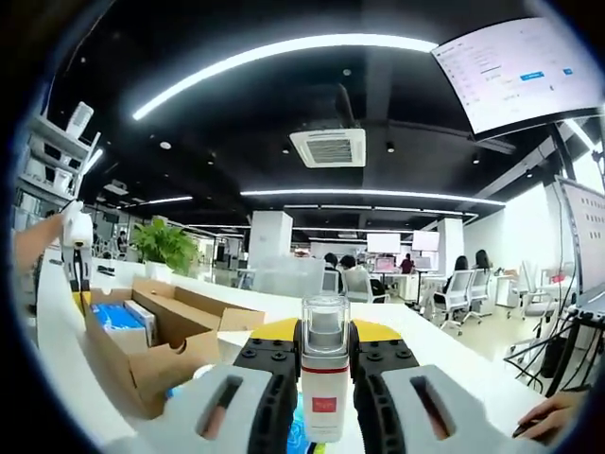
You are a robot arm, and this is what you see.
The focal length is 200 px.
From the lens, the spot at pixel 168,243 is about 71.2 cm away.
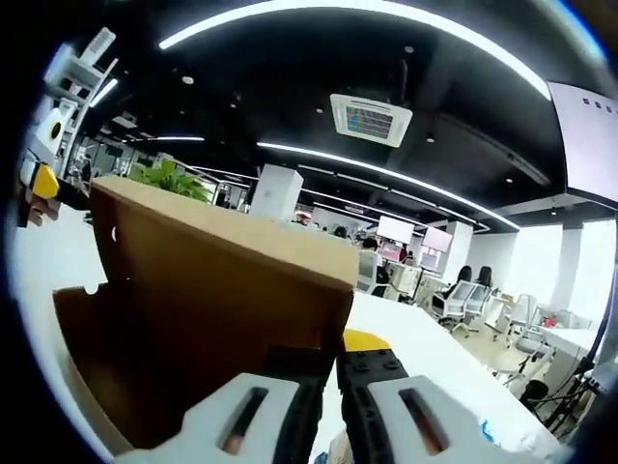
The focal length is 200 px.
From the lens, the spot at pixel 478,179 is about 285.8 cm away.
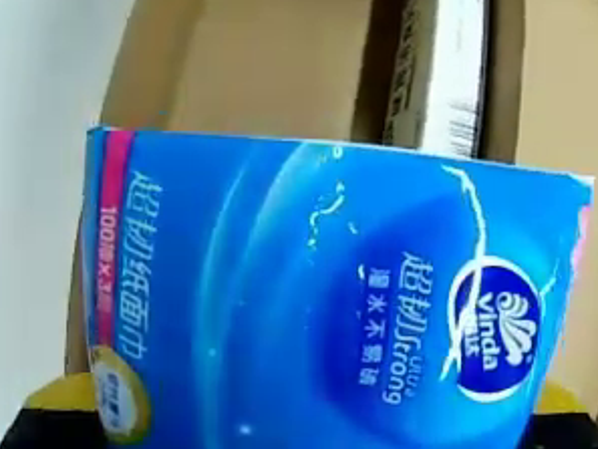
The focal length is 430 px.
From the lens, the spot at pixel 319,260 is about 6.1 cm away.
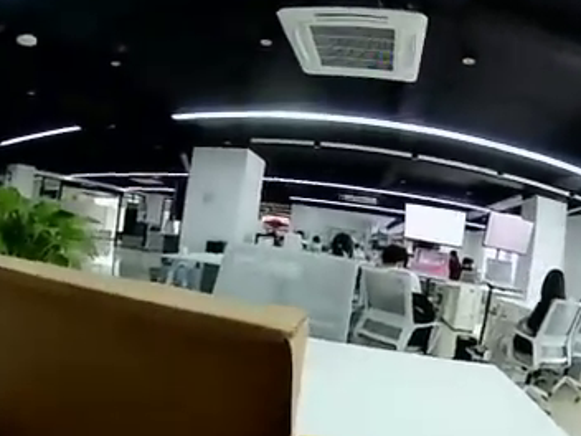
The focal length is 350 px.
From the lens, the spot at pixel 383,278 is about 242.2 cm away.
